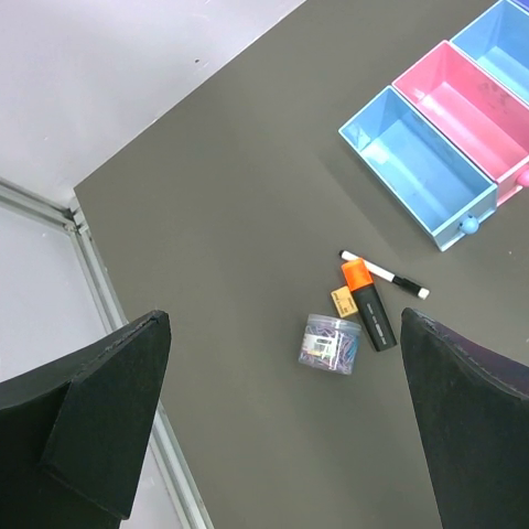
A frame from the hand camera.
can u tell if the end light blue bin seen at (446, 193) is left or right of gripper
=> Right
What's the along-axis gap between the gripper tips and the orange-capped black marker seen at (370, 309), in m?
=> Approximately 0.189 m
Along the approach direction, how far must the gripper still advance to reach the end light blue bin seen at (446, 193), in m?
=> Approximately 0.300 m
how far is the orange cap seen at (356, 272) away from the gripper tips
Measure in m.
=> Approximately 0.348 m
Do we move right or left to line up with the orange-capped black marker seen at (370, 309)?
=> Right
